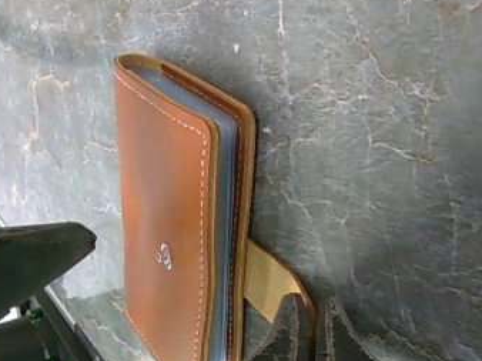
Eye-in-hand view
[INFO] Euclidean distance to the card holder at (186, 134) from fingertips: 6 cm.
